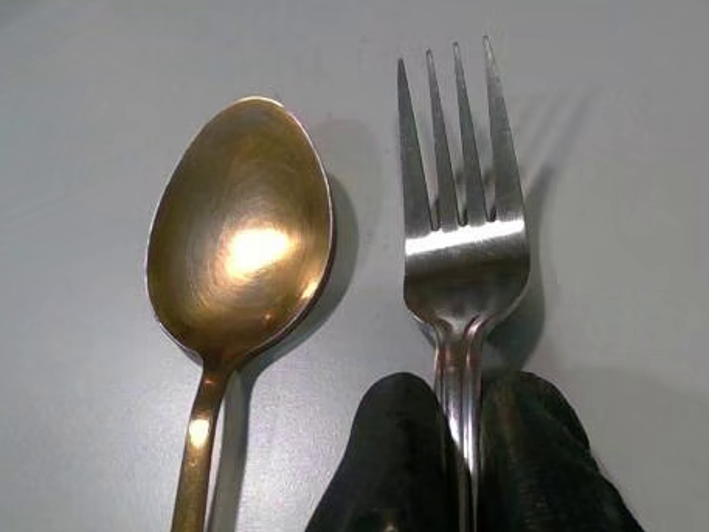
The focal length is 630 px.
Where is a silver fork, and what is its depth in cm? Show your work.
Pixel: (464, 256)
Endpoints: (405, 302), (519, 298)
Span in the image = √((519 - 405)² + (302 - 298)²) = 114 px
Real span ≈ 1.9 cm
Distance = focal length × real span / span in the image = 630 × 1.9 / 114 = 10.5 cm
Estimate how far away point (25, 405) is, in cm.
13.2
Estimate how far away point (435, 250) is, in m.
0.110
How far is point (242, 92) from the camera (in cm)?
16.1
